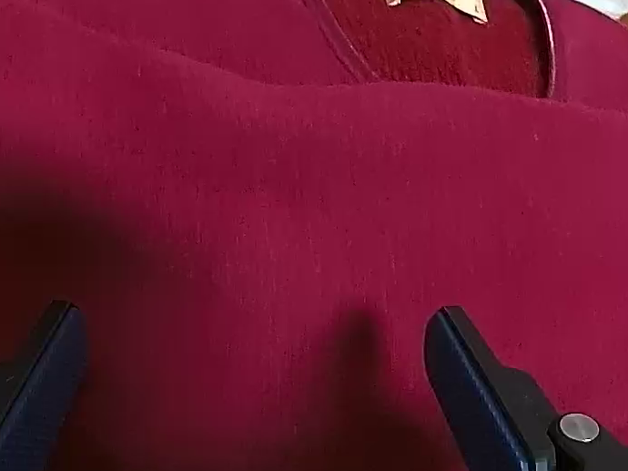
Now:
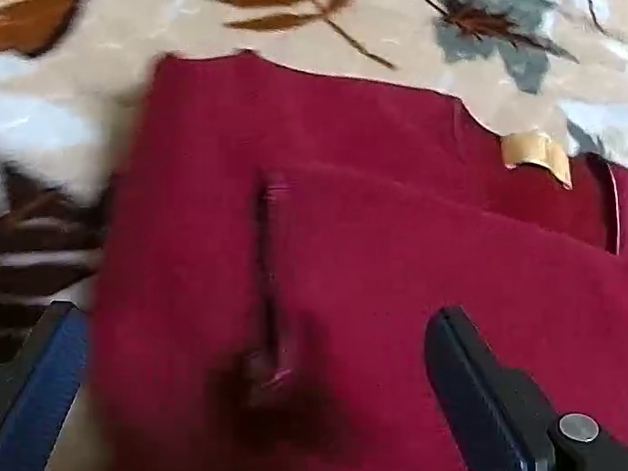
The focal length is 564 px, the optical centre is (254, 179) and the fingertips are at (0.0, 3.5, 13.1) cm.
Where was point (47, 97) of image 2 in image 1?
out of view
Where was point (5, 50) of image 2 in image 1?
out of view
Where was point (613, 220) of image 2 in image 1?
[547, 51]
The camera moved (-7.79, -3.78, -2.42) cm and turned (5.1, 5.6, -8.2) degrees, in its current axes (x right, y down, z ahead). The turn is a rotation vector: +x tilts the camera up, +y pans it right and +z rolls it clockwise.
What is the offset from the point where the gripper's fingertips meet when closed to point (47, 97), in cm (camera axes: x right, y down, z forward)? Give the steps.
In image 1: out of view, so can't triangulate
Estimated depth ≈ 18.2 cm
Right of the camera ≈ -7.1 cm
Down from the camera ≈ -2.8 cm
Offset = (right, down, depth) − fingertips = (-7.1, -2.8, 18.2) − (0.0, 3.5, 13.1) = (-7.1, -6.3, 5.1) cm
Between the fingers? no
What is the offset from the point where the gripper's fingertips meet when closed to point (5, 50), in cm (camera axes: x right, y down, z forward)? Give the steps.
In image 1: out of view, so can't triangulate
Estimated depth ≈ 19.2 cm
Right of the camera ≈ -9.3 cm
Down from the camera ≈ -4.8 cm
Offset = (right, down, depth) − fingertips = (-9.3, -4.8, 19.2) − (0.0, 3.5, 13.1) = (-9.3, -8.3, 6.1) cm
Between the fingers? no
